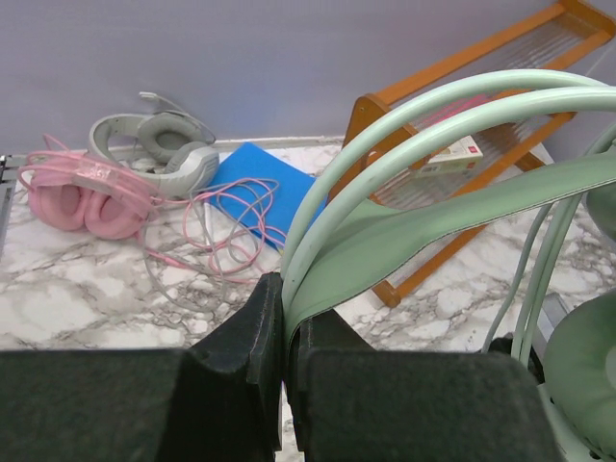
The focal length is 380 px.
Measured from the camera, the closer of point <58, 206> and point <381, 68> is point <58, 206>.
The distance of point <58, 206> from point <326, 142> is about 50.3 centimeters.
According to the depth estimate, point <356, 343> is 8.0 centimeters from the camera.
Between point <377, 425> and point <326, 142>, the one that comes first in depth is point <377, 425>.
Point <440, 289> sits 66.2 centimeters from the camera.
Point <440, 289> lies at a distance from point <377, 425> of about 67.5 centimeters.
